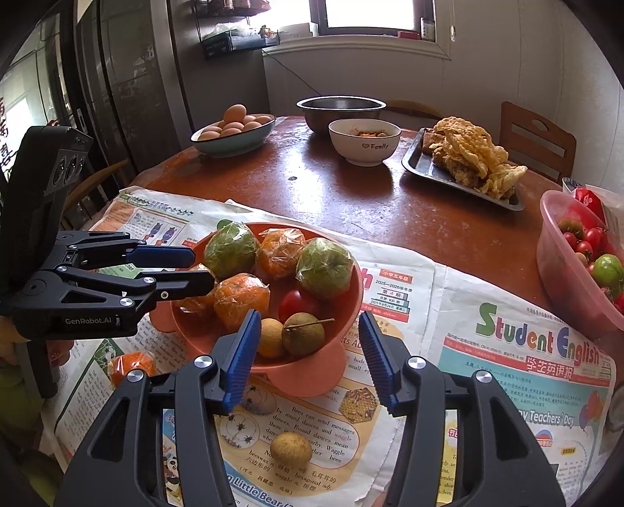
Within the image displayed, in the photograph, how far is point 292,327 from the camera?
0.435ft

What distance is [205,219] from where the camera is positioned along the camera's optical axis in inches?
10.59

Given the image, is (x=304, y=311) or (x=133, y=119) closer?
(x=304, y=311)

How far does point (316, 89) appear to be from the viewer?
3.189 ft

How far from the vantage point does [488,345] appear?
14.1 cm

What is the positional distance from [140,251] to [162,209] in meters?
0.186

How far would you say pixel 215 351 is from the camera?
0.084 metres

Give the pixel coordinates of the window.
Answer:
(374, 15)

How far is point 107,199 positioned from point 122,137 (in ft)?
2.385

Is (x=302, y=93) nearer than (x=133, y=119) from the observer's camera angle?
No

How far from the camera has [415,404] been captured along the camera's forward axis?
0.184ft

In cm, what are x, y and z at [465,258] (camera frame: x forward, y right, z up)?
(20.8, 16.0, -0.1)

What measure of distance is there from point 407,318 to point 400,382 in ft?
0.365

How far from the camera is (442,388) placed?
0.058m

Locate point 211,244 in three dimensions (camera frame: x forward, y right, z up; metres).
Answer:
(0.190, -0.082, 0.012)

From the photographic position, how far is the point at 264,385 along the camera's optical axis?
0.475 feet

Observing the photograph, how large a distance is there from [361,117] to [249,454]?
19.10 inches
